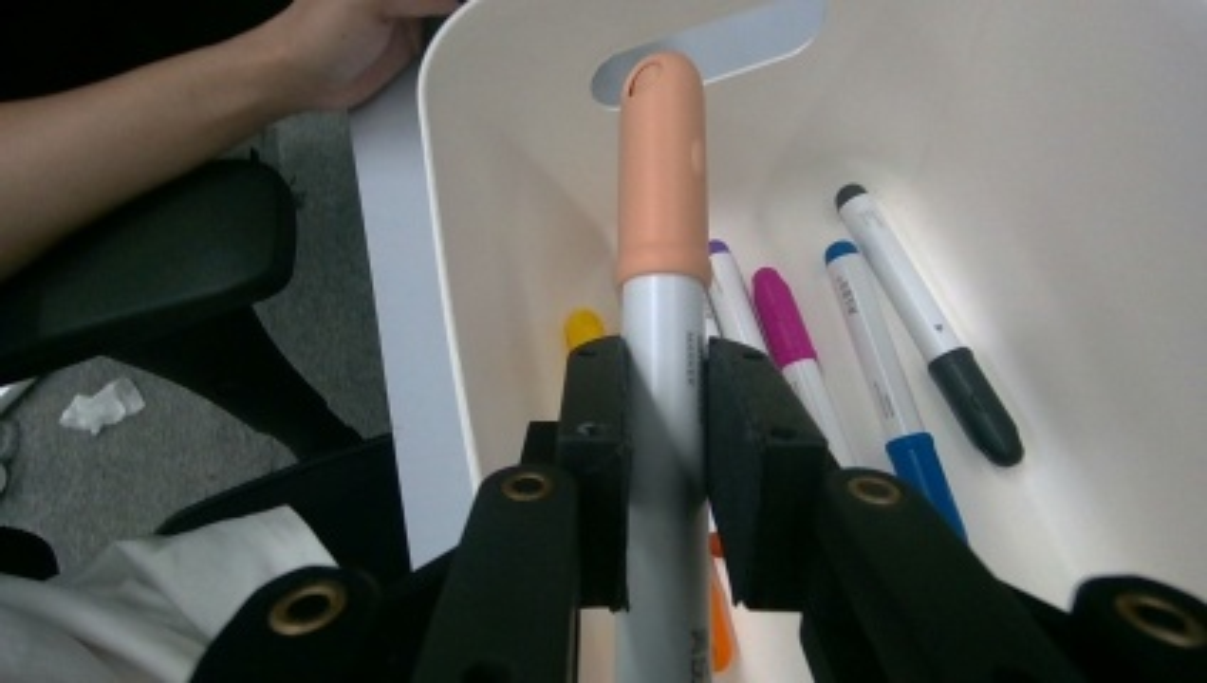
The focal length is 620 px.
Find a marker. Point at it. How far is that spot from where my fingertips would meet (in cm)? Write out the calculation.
Where the fingertips would meet: pixel (652, 378), depth ≈ 11.2 cm
Marker: pixel (969, 394), depth ≈ 23.4 cm
Ahead = object depth − fingertip depth = 23.4 − 11.2 = 12.2 cm
Right of the fingertips ≈ 13.0 cm
Down from the fingertips ≈ 1.3 cm
Distance = √(ahead² + right² + down²) = √(12.2² + 13.0² + 1.3²) = 17.9 cm
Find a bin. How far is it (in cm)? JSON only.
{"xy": [1009, 112], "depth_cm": 20.6}
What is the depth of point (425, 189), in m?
0.339
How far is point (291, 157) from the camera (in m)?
1.295
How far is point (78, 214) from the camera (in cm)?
30.6
